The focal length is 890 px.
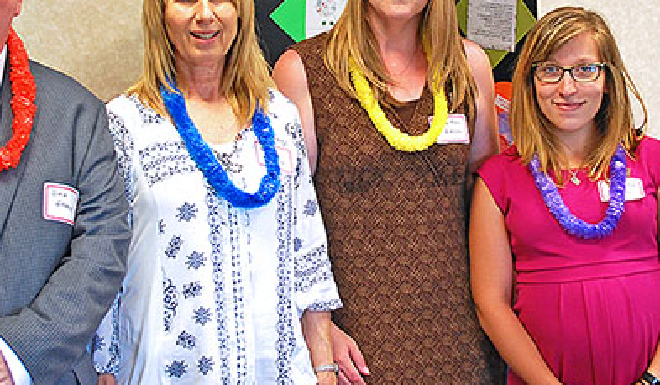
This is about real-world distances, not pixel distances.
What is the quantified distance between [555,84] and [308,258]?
0.79 metres

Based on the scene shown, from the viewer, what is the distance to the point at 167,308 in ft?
6.66

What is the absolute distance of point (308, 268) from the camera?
2.24m

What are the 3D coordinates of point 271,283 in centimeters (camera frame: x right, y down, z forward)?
(-14, 21, 211)

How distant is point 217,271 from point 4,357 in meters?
0.50

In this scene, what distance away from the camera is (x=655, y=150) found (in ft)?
7.79

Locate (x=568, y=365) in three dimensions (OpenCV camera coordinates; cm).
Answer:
(61, 44, 225)

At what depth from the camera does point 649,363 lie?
88.1 inches

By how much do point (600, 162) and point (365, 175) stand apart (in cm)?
62

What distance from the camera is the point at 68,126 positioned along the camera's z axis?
1951 mm

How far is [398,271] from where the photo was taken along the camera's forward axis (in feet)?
7.83

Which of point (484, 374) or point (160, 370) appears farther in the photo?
point (484, 374)

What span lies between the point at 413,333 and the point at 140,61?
1459mm

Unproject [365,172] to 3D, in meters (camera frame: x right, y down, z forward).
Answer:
(0.09, -0.05, 2.38)

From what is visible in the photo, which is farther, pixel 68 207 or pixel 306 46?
pixel 306 46

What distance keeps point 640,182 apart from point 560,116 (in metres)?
0.27

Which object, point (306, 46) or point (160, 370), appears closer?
point (160, 370)

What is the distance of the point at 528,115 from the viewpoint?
240cm

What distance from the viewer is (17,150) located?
1858 millimetres

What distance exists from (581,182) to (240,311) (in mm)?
955

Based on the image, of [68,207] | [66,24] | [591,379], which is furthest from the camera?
[66,24]

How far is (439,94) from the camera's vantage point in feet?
8.02

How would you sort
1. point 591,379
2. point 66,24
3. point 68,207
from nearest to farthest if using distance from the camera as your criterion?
point 68,207
point 591,379
point 66,24
